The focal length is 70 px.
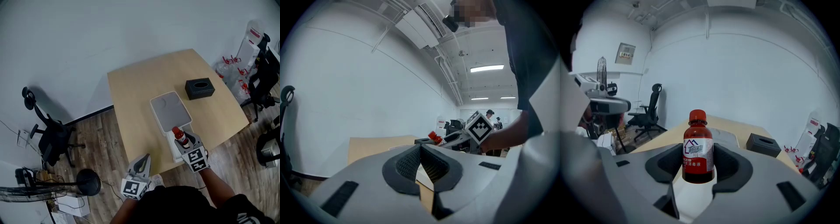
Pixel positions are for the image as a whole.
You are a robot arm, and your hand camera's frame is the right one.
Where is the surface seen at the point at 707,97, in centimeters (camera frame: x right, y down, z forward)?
(11.7, -20.7, 100.9)

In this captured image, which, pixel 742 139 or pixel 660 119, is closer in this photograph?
pixel 742 139

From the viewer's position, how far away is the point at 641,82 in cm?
144.7

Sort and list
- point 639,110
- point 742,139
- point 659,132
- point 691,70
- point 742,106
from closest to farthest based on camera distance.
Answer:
point 742,139 < point 742,106 < point 691,70 < point 659,132 < point 639,110

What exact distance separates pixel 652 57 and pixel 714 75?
183.8 centimetres

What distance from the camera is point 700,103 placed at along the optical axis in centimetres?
107.5

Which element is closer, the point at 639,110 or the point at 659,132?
the point at 659,132

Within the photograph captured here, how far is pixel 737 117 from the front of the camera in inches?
35.46

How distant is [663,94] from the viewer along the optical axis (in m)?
1.358

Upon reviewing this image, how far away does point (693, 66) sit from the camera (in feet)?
3.206

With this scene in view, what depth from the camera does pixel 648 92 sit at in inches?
60.89

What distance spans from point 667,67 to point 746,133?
1.718 meters

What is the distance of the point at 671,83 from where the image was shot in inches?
47.89

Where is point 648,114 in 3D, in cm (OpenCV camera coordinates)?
(-93.6, 6.1, 102.4)

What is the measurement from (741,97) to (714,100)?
0.395 metres

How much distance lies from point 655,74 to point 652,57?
0.581 meters

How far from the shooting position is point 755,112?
31.03 inches
